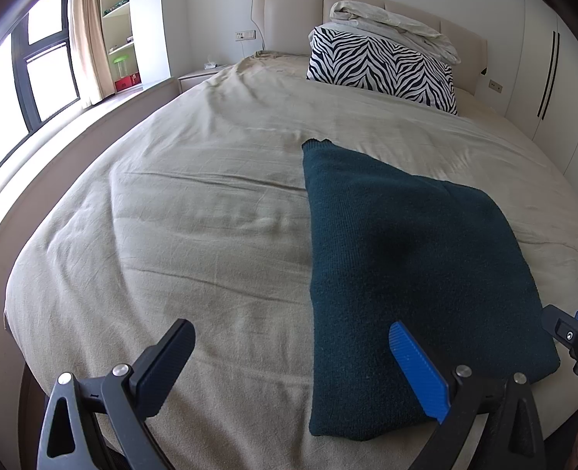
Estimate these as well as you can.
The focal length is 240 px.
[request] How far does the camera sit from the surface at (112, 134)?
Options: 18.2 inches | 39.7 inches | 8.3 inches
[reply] 39.7 inches
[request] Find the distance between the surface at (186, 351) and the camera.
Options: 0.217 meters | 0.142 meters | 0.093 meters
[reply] 0.093 meters
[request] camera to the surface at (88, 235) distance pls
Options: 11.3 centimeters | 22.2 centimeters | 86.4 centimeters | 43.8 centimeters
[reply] 22.2 centimeters
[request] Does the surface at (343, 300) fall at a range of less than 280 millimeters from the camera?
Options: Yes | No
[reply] Yes
